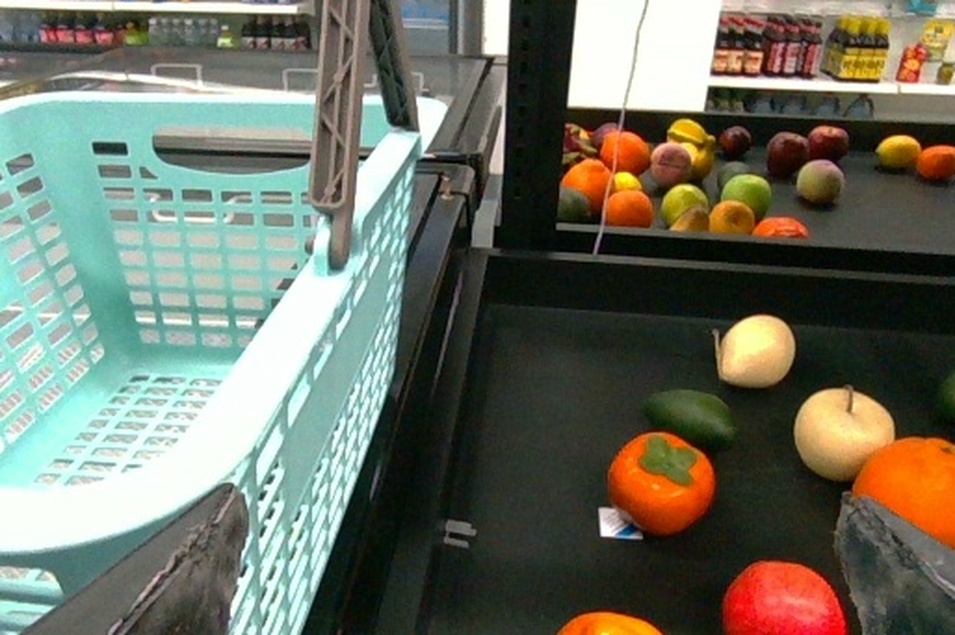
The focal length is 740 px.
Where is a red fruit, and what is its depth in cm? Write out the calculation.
Position in the image: (786, 619)
Opposite edges: (721, 622), (846, 622)
Apparent span = 846 - 721 = 125 px
Physical span ≈ 8.0 cm
Distance = focal length × physical span / apparent span = 740 × 8.0 / 125 = 47.4 cm
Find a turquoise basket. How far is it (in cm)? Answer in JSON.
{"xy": [125, 277], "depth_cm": 51.8}
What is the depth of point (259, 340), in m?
0.227
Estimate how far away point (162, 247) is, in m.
0.505
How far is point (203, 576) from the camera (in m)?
0.087
